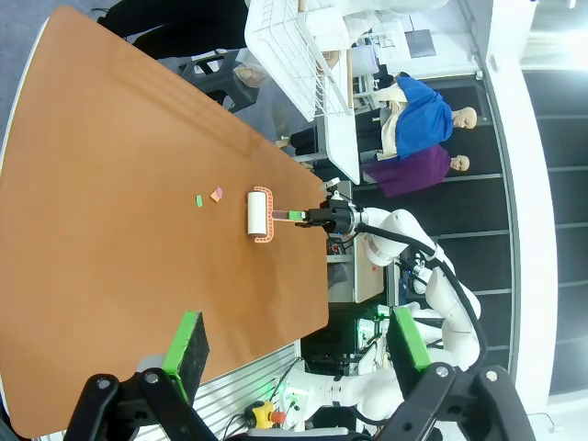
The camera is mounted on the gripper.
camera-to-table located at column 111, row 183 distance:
43.1 cm
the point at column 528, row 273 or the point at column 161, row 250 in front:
the point at column 161, row 250
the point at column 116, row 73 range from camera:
43.4 cm
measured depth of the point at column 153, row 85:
51.1 cm
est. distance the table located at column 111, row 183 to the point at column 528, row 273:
400.3 cm
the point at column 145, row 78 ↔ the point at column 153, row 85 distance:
2.1 cm
